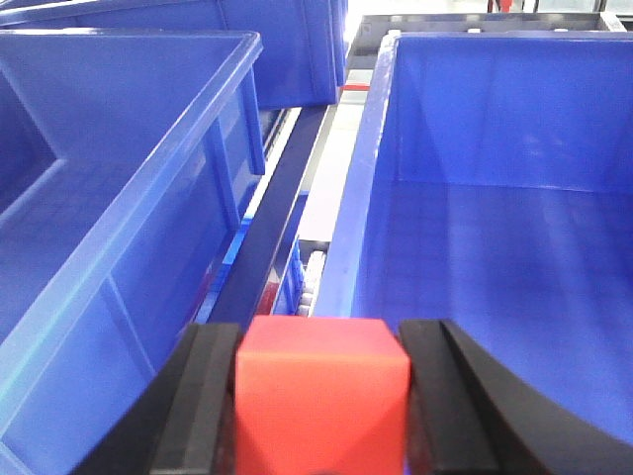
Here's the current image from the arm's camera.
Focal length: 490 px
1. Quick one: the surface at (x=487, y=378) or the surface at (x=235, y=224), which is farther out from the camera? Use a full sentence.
Of the surface at (x=235, y=224) and the surface at (x=487, y=378), the one with the larger depth is the surface at (x=235, y=224).
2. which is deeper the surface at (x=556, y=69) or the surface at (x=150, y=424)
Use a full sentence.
In terms of distance to the camera, between the surface at (x=556, y=69) and the surface at (x=150, y=424) the larger belongs to the surface at (x=556, y=69).
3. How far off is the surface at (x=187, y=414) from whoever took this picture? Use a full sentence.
The picture puts the surface at (x=187, y=414) at a depth of 0.079 m.
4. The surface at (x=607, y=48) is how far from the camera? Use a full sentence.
The camera sees the surface at (x=607, y=48) at a depth of 0.462 m.
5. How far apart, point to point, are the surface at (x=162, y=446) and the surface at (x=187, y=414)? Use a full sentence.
Between the surface at (x=162, y=446) and the surface at (x=187, y=414), the distance is 0.008 m.
